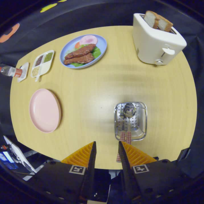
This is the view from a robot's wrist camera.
measured depth of the spoon at pixel (129,109) ... 275 mm
more distant of point (162,109) / point (73,47) ... Point (73,47)
distance camera to the fork at pixel (122,124) ... 277 mm
Euclidean distance the spoon at pixel (129,109) to point (181,136) ... 270 mm
